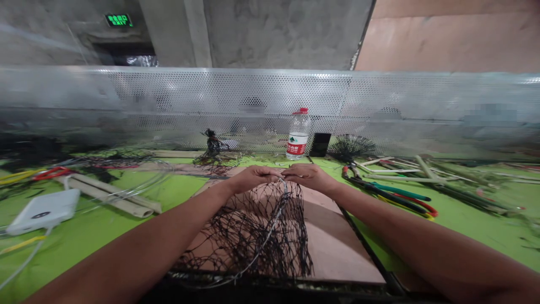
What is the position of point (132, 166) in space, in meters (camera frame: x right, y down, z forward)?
(-0.612, 0.081, 0.595)

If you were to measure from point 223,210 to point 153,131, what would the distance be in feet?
4.042

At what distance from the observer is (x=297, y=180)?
0.320 metres

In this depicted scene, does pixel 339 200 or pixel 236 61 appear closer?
pixel 339 200

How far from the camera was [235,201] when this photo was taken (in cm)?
36.0

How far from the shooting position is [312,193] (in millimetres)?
416

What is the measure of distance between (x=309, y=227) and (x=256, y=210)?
0.130 meters

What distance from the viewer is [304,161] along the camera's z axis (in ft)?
2.223

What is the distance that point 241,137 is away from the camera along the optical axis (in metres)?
1.148

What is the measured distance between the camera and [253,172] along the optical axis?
1.060 ft

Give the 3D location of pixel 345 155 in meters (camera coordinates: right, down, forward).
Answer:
(0.375, 0.018, 0.648)

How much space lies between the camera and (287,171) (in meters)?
0.315

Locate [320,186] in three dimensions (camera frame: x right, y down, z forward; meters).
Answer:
(0.117, 0.103, 0.301)

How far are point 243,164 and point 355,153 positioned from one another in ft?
1.939

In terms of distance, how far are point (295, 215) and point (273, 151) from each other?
50.9 cm

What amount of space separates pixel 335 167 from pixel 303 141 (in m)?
0.216

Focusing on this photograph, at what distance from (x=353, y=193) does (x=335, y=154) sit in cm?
47.6

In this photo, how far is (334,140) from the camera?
691 mm

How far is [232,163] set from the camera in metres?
0.626
